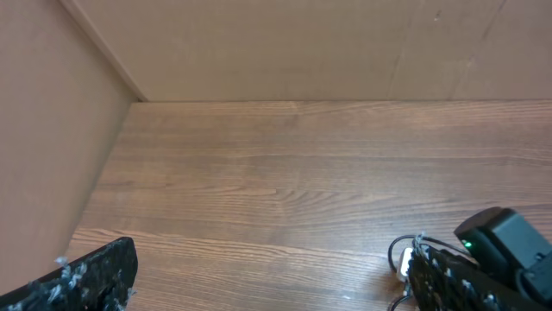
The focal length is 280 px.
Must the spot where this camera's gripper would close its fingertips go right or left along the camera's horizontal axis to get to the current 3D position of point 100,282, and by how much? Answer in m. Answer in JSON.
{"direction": "left", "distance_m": 0.047}

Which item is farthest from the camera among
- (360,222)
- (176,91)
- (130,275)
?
(176,91)

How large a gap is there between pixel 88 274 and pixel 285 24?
1.916 ft

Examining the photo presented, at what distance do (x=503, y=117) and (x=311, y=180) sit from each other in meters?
0.468

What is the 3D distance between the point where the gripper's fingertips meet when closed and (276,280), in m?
0.493

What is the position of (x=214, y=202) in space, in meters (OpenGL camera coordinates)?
(-0.144, -0.106, -0.643)

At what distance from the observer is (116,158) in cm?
75.0

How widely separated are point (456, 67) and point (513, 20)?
4.74 inches

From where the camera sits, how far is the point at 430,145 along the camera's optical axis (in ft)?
2.078

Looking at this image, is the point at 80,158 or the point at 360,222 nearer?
the point at 360,222

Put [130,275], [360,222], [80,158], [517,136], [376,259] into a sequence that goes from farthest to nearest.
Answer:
[80,158]
[517,136]
[360,222]
[376,259]
[130,275]

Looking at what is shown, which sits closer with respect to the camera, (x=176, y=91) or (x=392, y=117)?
(x=392, y=117)

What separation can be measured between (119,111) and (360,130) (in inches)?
26.74

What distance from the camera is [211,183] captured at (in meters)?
0.669

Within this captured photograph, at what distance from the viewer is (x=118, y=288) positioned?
0.275 ft

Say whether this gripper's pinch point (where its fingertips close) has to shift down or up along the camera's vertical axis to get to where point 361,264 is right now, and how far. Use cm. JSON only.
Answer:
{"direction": "down", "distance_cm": 17.3}

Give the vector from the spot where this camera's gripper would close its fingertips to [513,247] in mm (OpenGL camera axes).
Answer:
(233, -55, -176)

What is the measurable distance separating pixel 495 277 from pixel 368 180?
33.0 centimetres

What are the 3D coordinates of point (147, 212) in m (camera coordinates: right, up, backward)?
(-0.306, -0.133, -0.657)

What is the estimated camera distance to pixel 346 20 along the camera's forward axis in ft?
1.783

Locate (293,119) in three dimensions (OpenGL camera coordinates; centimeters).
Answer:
(4.3, 9.5, -72.6)

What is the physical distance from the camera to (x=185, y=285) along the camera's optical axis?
0.563 meters

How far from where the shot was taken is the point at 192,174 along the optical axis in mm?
689

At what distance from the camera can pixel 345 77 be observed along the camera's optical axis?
668 mm

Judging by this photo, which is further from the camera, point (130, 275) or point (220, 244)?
point (220, 244)

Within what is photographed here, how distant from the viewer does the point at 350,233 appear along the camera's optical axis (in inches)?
22.25

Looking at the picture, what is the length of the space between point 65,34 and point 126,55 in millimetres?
131
